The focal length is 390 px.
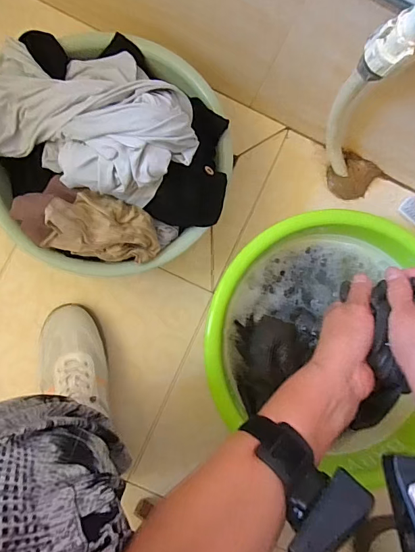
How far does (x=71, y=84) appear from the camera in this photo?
0.428 metres

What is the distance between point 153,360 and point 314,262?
28.0 cm

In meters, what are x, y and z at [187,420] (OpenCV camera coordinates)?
(-0.030, 0.214, 0.606)

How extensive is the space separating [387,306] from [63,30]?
60.9cm

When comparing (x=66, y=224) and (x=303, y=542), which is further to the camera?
(x=66, y=224)

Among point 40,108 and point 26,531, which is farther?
point 40,108

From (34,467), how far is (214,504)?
12.8cm

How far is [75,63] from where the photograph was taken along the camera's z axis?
1.557 feet

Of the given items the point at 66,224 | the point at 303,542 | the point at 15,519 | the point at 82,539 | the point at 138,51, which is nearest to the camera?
the point at 15,519

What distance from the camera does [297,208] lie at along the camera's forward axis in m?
0.632

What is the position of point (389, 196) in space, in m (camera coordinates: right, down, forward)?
(0.301, -0.132, 0.638)

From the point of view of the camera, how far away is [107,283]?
0.586 metres

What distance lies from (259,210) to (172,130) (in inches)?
10.64

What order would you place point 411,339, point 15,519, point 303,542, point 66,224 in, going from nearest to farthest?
point 15,519
point 303,542
point 411,339
point 66,224

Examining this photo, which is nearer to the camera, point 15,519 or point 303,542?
point 15,519

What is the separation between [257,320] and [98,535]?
0.371 meters

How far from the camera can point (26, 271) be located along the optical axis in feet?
1.899

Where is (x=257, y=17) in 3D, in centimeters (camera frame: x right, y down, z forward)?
(5.8, -30.2, 43.0)

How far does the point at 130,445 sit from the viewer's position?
1.931 ft

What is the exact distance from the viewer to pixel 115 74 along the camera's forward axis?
460mm

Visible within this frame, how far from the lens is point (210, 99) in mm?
502

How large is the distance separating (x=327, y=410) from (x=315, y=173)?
0.410 metres

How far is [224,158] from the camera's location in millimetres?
506
